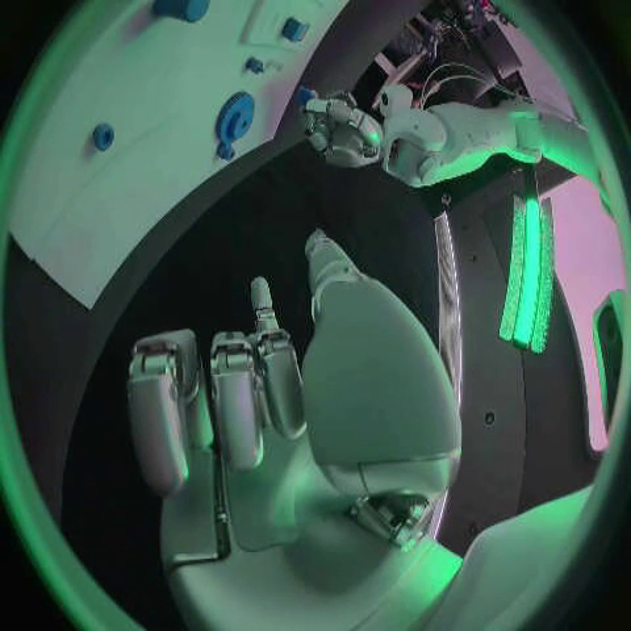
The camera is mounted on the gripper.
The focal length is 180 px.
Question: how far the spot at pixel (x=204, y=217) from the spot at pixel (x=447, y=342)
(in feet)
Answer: 5.6

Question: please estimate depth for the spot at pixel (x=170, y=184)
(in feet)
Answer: 0.5

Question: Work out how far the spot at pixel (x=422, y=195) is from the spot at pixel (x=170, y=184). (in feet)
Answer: 9.3

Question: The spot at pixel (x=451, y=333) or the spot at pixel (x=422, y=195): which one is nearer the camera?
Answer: spot at pixel (x=451, y=333)

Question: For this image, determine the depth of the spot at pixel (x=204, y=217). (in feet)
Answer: 1.0

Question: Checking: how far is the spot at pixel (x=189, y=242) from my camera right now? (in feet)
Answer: 0.9

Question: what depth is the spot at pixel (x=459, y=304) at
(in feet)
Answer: 4.3

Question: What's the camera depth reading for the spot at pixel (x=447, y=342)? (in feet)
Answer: 4.1

